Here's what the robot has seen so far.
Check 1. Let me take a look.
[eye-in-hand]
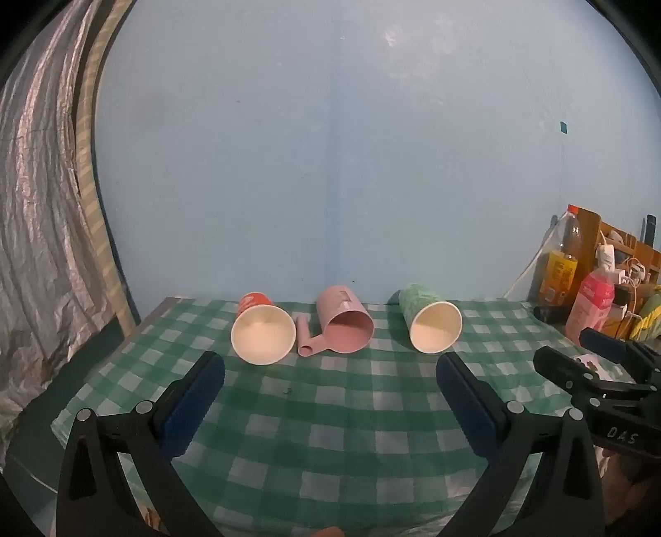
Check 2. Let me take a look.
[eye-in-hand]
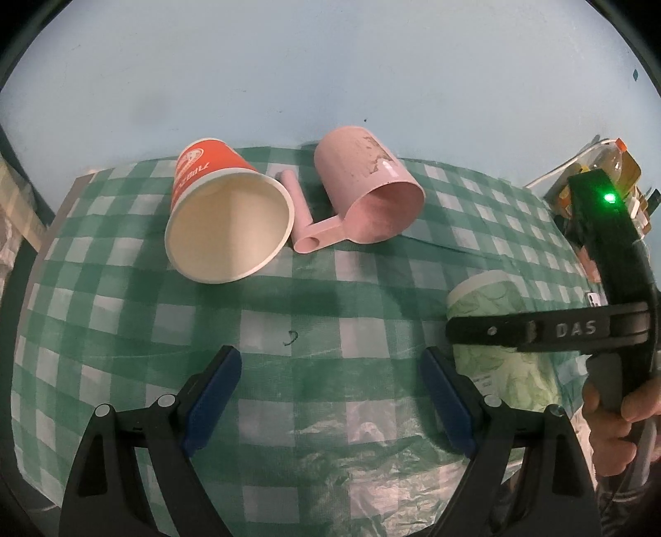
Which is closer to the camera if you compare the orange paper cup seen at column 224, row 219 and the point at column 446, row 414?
point at column 446, row 414
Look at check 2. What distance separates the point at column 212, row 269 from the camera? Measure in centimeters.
17.2
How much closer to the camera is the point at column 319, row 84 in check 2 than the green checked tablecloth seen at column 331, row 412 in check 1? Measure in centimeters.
4.6
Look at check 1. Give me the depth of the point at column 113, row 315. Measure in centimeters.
42.4
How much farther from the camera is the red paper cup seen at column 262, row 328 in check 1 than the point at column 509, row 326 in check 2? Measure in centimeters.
25.4
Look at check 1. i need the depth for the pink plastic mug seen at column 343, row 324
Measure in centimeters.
39.8
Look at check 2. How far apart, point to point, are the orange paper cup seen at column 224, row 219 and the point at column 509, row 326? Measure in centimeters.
19.9
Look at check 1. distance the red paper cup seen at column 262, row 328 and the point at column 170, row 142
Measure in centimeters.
40.3
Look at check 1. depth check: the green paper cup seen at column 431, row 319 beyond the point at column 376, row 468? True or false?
true
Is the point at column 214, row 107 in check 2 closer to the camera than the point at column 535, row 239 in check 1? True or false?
true
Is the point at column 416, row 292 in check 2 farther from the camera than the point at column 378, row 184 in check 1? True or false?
false
